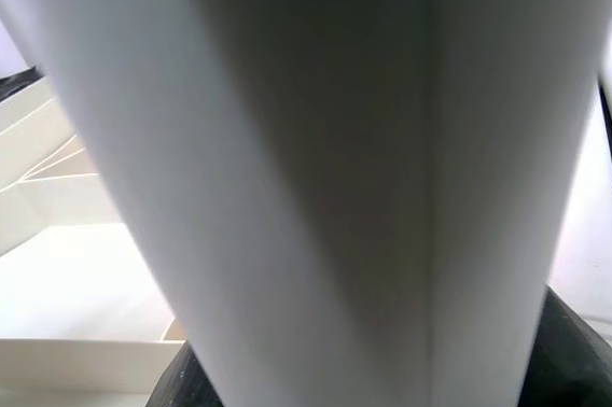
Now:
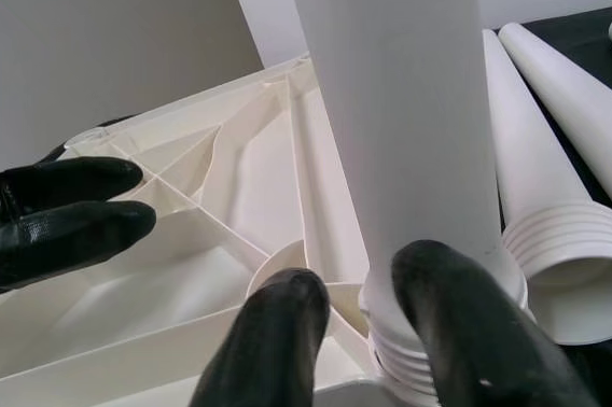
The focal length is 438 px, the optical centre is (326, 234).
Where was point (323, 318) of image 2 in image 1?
on the gripper
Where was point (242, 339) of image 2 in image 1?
on the gripper
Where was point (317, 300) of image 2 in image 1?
on the gripper
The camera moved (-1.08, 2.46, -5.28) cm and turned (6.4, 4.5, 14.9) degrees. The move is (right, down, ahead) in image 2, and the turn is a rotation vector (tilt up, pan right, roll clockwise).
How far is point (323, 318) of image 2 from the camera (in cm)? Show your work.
Same point in image 1: it moves with the camera, so can't triangulate
Depth ≈ 9.4 cm
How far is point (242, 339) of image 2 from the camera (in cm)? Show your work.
Same point in image 1: it moves with the camera, so can't triangulate
Depth ≈ 6.9 cm
